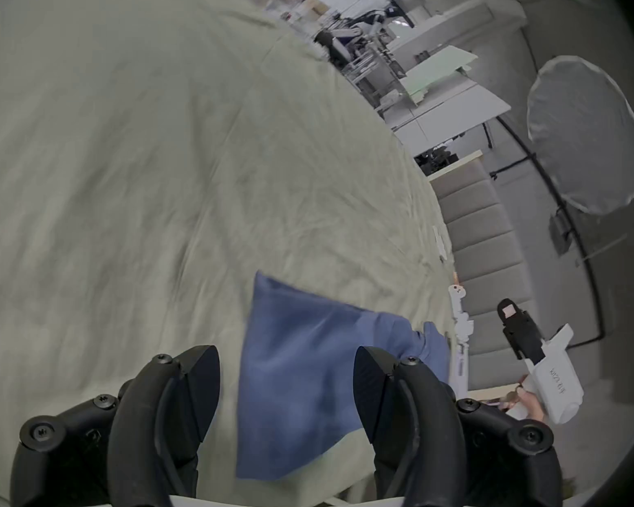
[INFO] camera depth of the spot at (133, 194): 0.110 metres
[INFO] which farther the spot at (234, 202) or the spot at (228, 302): the spot at (234, 202)
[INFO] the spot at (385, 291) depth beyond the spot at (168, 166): 0.196 metres
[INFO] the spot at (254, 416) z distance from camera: 0.130 metres
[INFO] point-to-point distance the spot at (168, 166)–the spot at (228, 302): 0.106 metres
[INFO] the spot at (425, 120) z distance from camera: 2.791 metres
